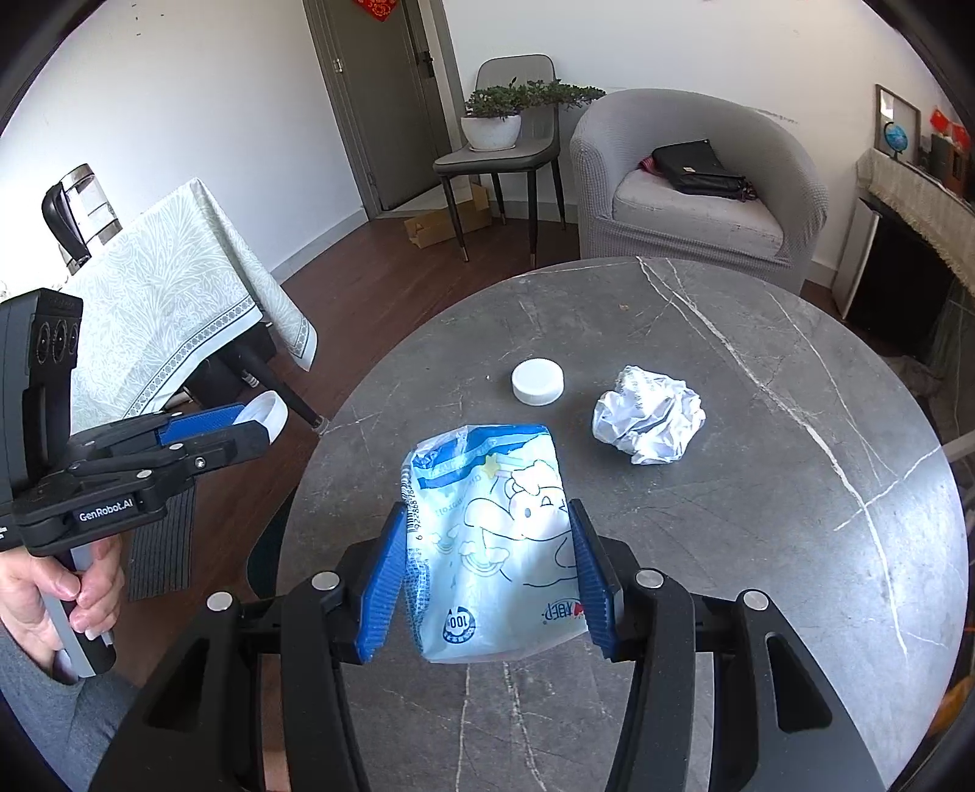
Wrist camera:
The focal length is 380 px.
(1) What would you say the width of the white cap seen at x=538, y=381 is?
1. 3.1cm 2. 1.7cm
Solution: 1
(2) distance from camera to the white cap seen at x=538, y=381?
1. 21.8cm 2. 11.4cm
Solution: 1
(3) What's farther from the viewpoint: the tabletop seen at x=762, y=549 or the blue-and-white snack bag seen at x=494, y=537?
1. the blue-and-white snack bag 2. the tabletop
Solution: 2
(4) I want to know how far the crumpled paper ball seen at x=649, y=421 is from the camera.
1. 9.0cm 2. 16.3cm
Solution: 2
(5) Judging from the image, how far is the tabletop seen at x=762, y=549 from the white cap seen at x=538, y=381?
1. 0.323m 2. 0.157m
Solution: 2
